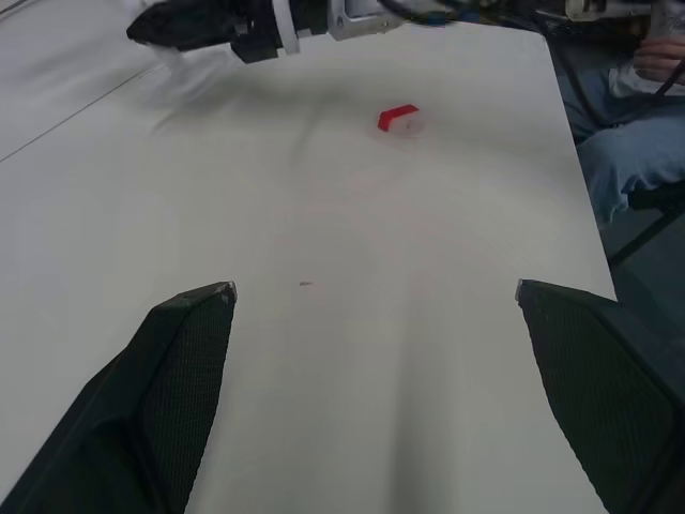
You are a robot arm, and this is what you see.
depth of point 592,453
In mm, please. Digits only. 73
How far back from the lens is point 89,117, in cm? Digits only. 33
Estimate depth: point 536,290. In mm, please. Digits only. 96
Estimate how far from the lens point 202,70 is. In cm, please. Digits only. 40
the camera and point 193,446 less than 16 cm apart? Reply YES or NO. YES
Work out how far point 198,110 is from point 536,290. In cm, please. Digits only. 32
